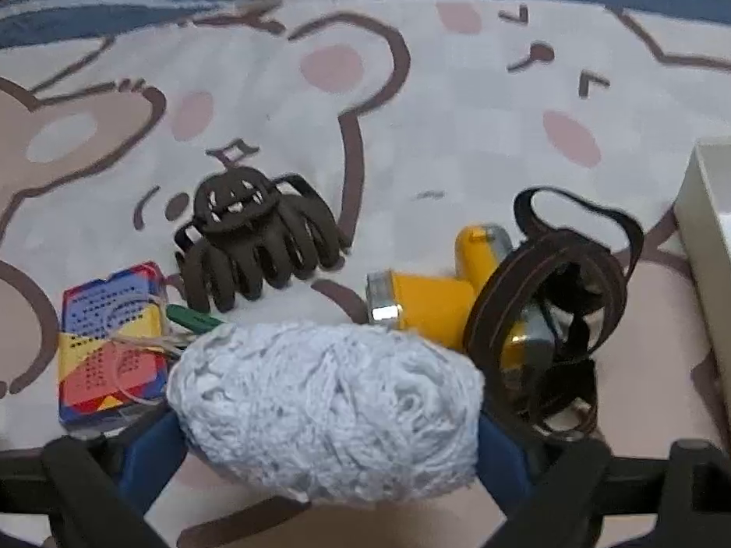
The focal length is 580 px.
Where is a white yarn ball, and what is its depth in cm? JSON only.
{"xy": [307, 411], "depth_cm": 11.1}
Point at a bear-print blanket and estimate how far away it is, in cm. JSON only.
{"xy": [38, 158], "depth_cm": 39.5}
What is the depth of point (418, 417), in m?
0.11
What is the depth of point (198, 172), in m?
0.36
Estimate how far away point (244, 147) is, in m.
0.37
